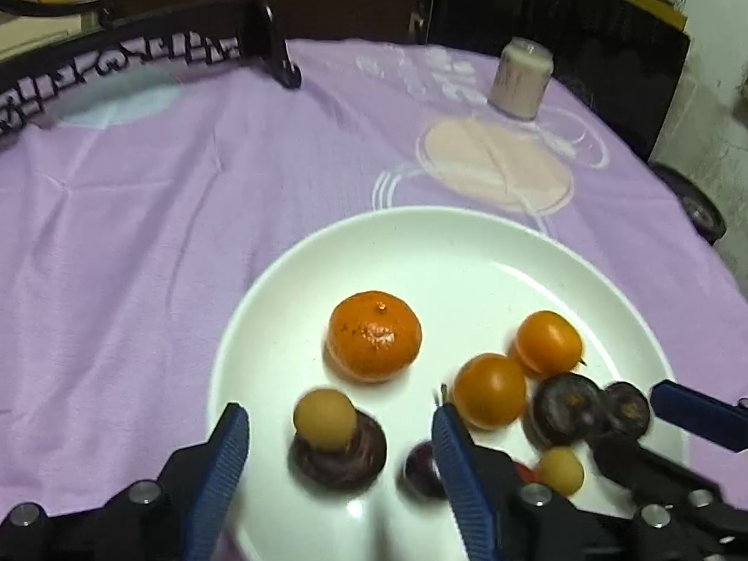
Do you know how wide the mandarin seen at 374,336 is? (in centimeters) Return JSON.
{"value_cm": 4.4}
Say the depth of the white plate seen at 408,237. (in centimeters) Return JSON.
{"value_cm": 25.3}
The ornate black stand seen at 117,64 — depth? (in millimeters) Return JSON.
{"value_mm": 355}
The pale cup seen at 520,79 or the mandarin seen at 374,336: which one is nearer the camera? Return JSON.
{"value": "mandarin"}
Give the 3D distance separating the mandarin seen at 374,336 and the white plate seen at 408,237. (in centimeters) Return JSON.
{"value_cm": 8.8}
